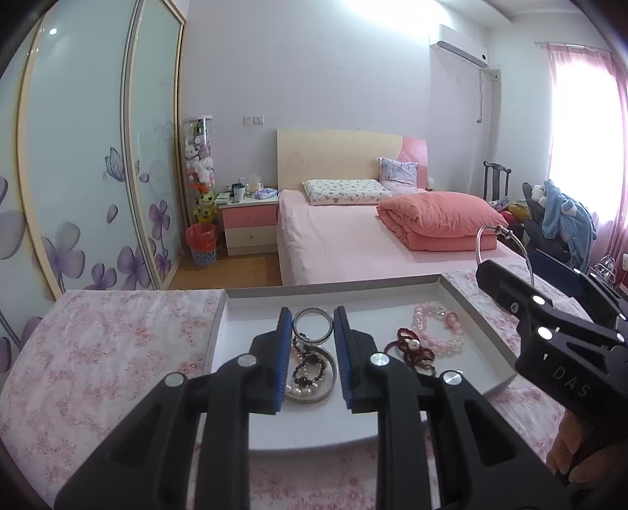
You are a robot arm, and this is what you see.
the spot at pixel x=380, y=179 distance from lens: 2.08 m.
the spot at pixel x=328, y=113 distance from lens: 1.88 m.
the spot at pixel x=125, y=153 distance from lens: 0.95 m.
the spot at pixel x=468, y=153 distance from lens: 2.27 m.
